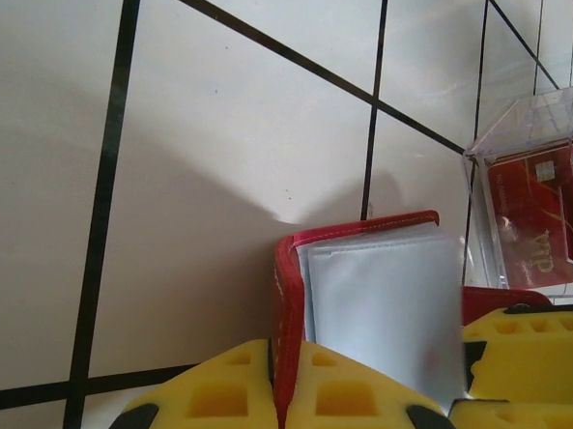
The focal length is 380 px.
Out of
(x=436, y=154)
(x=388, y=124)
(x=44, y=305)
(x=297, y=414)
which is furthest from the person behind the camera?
(x=436, y=154)

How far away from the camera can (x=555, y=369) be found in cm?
14.2

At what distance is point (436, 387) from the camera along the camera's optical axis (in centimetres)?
13.8

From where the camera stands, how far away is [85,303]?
8.5 cm

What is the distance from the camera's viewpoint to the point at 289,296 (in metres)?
0.079

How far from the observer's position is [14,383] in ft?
0.250

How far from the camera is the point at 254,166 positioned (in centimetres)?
11.7

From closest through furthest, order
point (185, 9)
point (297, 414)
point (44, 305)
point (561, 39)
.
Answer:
point (297, 414), point (44, 305), point (185, 9), point (561, 39)

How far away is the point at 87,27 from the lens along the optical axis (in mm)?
85

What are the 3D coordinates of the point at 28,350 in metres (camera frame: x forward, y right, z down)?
(0.078, -0.054, 0.029)

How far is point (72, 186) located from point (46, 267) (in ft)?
0.060

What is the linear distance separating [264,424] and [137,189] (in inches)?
2.44

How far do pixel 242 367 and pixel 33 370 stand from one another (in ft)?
0.148

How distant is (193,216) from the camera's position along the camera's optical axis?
10.4 cm

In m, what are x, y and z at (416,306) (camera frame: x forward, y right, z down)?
(0.135, 0.046, 0.033)

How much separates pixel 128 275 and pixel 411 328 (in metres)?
0.096

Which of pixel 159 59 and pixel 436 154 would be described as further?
pixel 436 154

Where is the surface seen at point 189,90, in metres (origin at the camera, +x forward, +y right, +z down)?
(0.102, -0.026, -0.033)

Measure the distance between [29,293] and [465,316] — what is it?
0.588ft

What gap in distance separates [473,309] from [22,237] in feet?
0.609

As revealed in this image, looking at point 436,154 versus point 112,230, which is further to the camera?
point 436,154

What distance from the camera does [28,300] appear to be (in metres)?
0.078

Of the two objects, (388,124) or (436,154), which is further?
(436,154)
